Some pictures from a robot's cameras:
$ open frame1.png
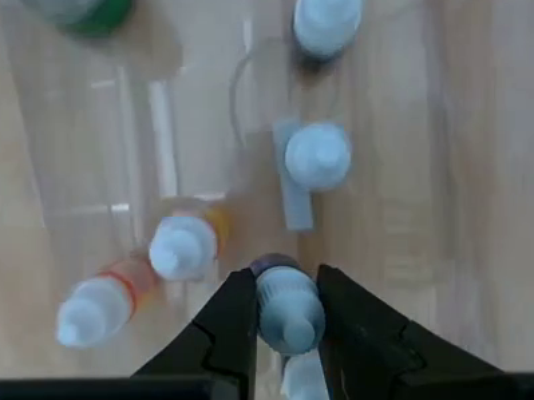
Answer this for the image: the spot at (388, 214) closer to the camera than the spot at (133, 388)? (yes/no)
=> No
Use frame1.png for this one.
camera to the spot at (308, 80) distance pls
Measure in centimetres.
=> 15.7
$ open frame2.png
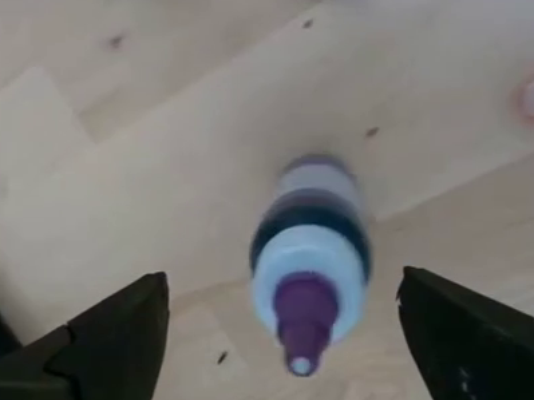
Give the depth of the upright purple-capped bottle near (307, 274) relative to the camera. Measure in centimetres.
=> 11.7
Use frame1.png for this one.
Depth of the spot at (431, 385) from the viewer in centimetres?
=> 5.2
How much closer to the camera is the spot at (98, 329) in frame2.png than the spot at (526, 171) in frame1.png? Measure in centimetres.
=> 8.8
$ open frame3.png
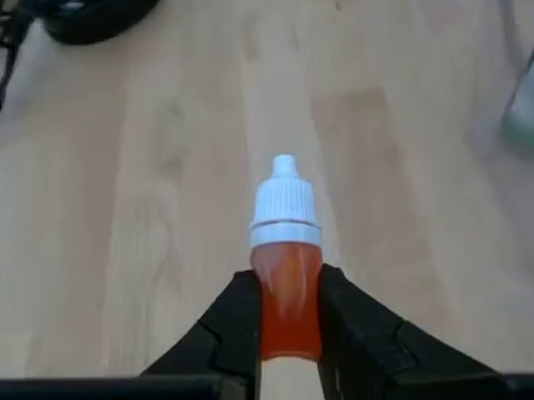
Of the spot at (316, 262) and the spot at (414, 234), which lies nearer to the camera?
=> spot at (316, 262)
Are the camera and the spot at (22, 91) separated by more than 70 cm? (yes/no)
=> No
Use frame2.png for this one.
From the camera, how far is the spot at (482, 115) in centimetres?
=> 18.9
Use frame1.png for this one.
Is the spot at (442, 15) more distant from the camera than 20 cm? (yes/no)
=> No
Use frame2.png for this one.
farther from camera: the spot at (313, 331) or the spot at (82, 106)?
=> spot at (82, 106)
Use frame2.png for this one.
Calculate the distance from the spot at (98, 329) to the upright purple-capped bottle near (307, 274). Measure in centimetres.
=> 6.0
